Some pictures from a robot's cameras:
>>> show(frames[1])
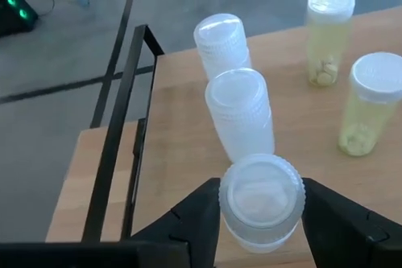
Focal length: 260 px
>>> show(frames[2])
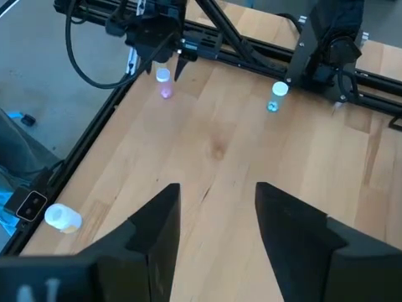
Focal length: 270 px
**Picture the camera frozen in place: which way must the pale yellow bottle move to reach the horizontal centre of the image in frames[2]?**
right

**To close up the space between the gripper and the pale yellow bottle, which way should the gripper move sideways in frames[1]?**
right

